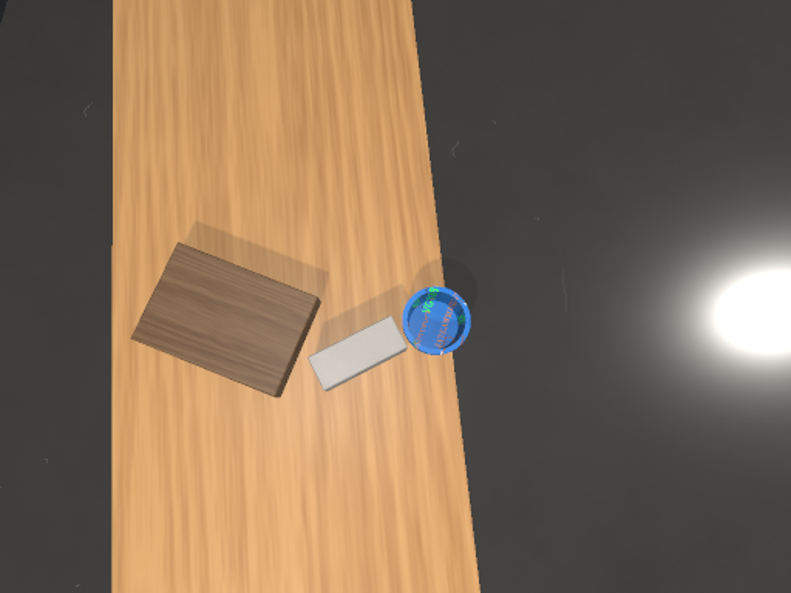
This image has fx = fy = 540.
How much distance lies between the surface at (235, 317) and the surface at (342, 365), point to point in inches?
3.3
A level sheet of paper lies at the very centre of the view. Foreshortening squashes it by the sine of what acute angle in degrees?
79
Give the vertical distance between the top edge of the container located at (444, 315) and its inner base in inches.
0.9
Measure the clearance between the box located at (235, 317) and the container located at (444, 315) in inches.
2.5
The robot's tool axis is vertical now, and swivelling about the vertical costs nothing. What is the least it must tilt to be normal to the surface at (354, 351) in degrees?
0
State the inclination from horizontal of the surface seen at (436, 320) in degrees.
0
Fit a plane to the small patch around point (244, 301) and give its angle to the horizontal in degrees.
0
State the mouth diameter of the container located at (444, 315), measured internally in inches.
1.6
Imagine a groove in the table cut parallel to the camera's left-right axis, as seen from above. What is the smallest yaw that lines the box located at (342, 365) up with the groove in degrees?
27
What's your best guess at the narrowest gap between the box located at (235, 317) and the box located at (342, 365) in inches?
0.4
